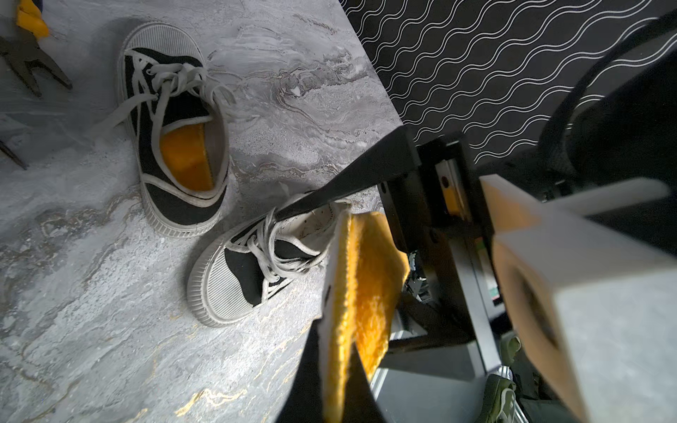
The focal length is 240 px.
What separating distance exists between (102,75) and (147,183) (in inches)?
5.69

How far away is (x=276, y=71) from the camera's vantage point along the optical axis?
420 mm

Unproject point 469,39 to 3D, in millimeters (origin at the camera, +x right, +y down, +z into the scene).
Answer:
(297, -326, 511)

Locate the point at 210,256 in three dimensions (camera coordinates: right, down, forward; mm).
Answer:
(-139, 60, 269)

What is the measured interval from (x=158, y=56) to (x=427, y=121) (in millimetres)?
602

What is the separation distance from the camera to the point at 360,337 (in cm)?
10.9

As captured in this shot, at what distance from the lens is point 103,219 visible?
24.4 centimetres

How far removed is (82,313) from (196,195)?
146 millimetres

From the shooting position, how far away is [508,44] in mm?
478

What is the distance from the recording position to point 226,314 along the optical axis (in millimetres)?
261

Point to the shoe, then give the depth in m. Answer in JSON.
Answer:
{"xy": [249, 270], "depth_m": 0.285}

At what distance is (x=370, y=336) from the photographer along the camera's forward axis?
116mm

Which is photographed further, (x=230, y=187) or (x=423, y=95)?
(x=423, y=95)

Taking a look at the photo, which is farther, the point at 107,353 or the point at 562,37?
the point at 562,37

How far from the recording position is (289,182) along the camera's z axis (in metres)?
0.39

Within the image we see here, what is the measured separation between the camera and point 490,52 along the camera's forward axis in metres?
0.50

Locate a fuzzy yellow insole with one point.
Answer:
(369, 279)

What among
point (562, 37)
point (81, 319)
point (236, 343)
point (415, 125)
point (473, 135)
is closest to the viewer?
point (81, 319)

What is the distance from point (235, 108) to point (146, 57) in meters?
0.12
